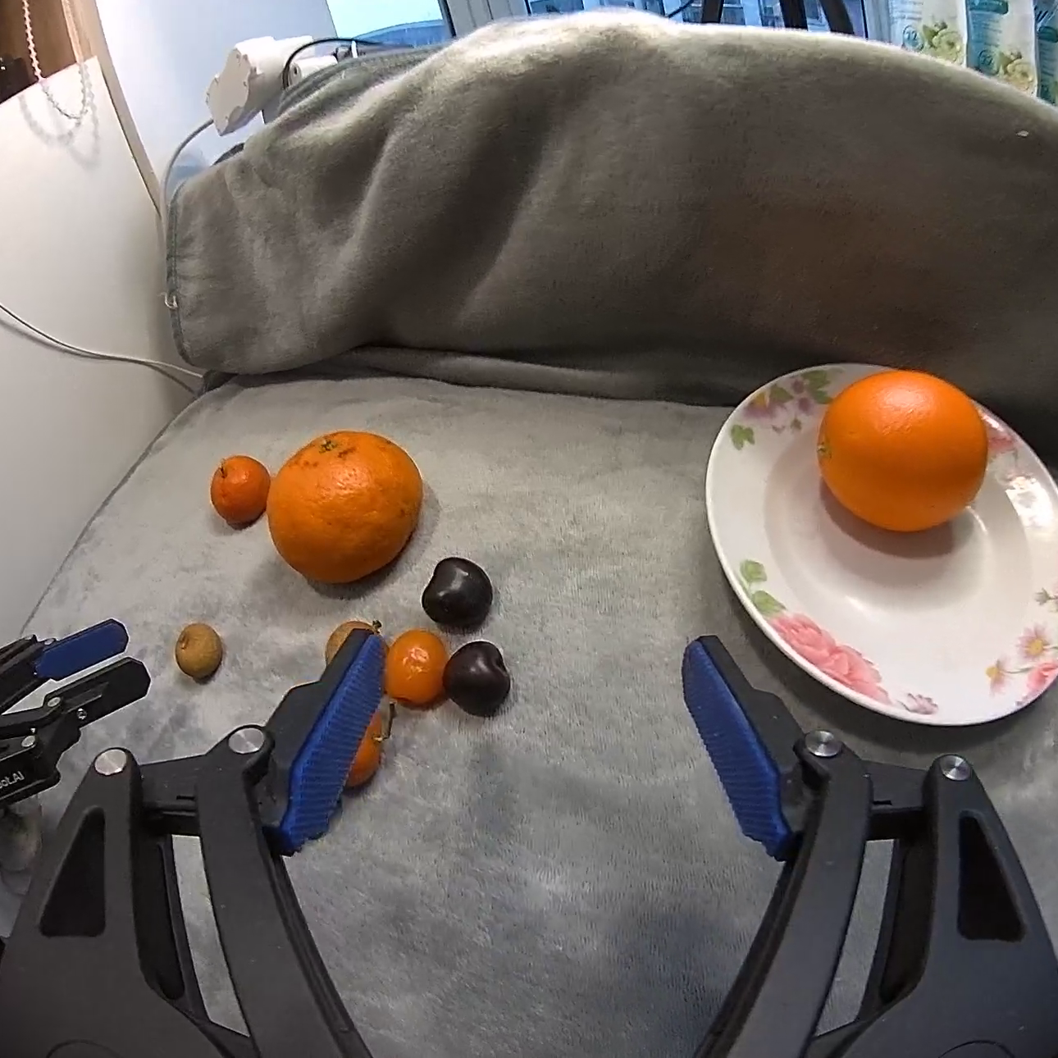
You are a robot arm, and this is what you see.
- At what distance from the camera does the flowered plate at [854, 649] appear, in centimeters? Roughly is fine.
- Approximately 14 cm.
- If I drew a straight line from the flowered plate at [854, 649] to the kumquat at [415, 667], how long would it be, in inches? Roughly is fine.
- Straight line: 6 in.
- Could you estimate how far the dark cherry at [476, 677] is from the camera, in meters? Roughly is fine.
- Somewhere near 0.17 m.
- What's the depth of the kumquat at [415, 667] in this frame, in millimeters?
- I'd estimate 173 mm.
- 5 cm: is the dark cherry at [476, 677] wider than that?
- no
